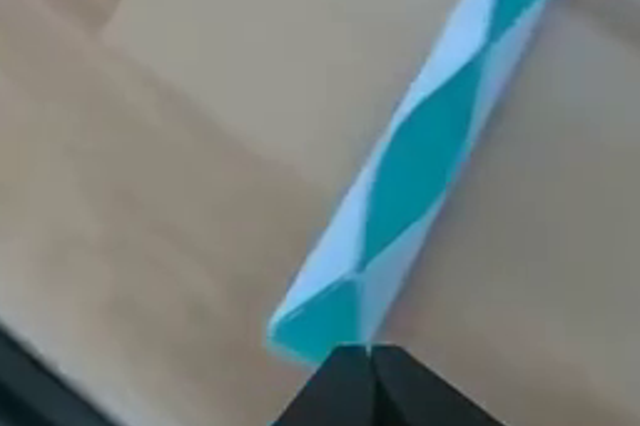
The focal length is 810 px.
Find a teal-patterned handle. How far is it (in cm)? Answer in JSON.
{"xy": [332, 307], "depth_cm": 11.9}
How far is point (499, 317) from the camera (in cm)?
12.5
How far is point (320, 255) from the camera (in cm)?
12.1
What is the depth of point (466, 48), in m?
0.12
